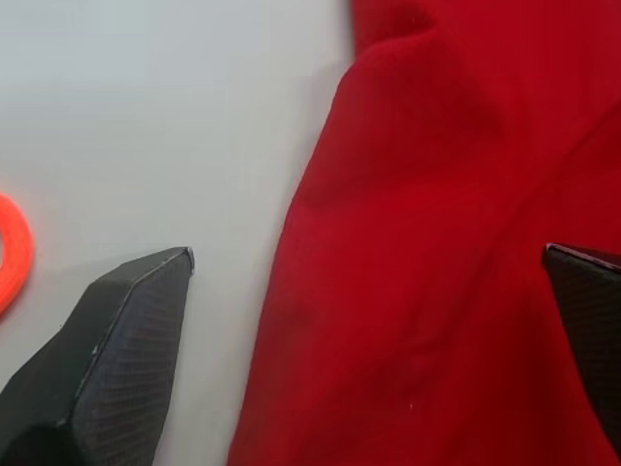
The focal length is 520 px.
**Does the camera see the coral drawstring near 17,251 from a shorter distance than the spot at 71,402? True or false?**
false

**Estimate depth: the spot at 48,223. Answer in centimetres.**
10.3 cm

**Depth of the spot at 118,366 from the viewer? Answer in centimetres.**
6.6 cm

**quick q: the spot at 153,345 under 4 cm from the cam? True or false?**
false

